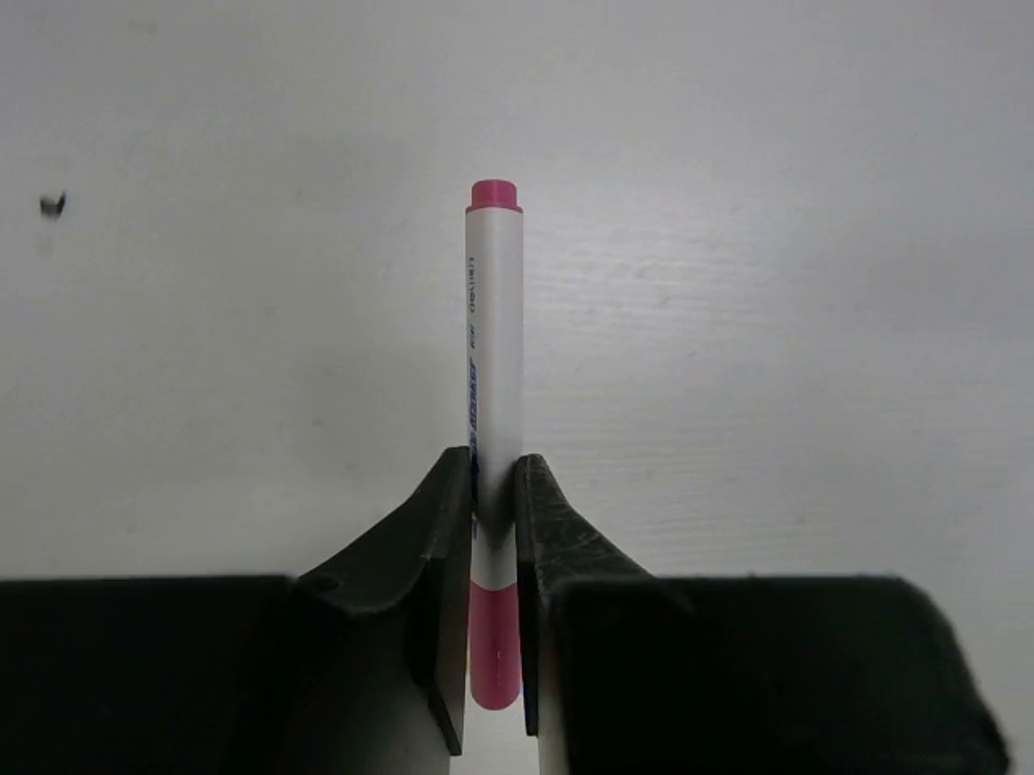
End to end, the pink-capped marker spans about 4.6 inches.
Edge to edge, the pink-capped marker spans 0.5 inches.
